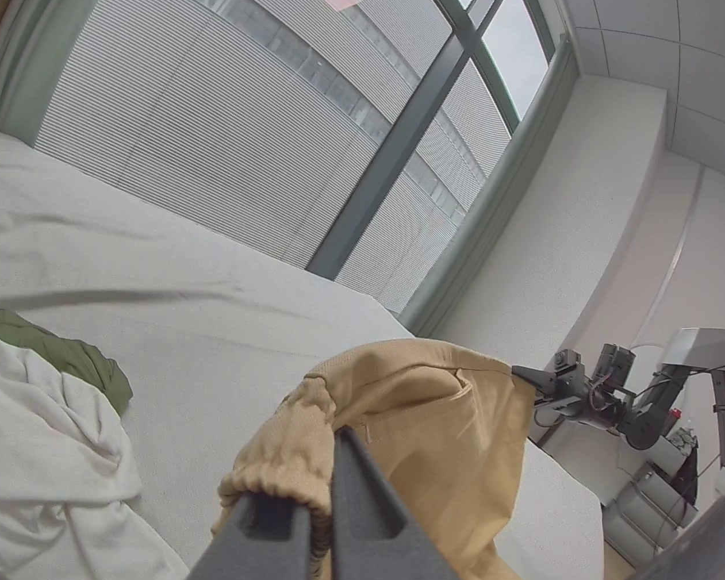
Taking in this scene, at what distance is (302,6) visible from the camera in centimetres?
86.7

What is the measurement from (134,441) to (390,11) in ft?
5.753

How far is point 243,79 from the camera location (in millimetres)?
900

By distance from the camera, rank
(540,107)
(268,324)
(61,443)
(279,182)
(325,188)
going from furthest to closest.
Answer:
(540,107) > (325,188) > (279,182) > (268,324) > (61,443)

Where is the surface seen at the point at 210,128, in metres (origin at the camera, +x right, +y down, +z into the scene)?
(-0.552, -0.606, 0.921)

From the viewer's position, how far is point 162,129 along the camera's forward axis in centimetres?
81.1

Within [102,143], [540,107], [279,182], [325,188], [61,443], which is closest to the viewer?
[61,443]

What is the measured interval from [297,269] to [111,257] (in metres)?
0.851

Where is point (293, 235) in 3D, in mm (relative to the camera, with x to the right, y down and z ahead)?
(-329, -261, 1389)

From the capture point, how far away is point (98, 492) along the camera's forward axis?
126mm

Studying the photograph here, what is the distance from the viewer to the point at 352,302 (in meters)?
1.310

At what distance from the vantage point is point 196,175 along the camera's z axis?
0.968 metres

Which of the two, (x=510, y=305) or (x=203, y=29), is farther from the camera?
(x=510, y=305)

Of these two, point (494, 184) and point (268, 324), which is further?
point (494, 184)

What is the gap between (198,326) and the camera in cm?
43.4

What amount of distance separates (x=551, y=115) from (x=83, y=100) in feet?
9.208

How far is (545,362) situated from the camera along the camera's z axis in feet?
5.876

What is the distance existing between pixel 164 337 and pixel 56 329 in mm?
149

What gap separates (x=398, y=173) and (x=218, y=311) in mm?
1188

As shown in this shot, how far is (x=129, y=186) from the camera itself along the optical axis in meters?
0.818

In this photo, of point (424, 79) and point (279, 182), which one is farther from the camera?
point (424, 79)

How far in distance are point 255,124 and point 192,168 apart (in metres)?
0.308

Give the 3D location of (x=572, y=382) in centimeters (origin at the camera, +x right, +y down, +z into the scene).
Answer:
(31.4, 13.8, 39.3)
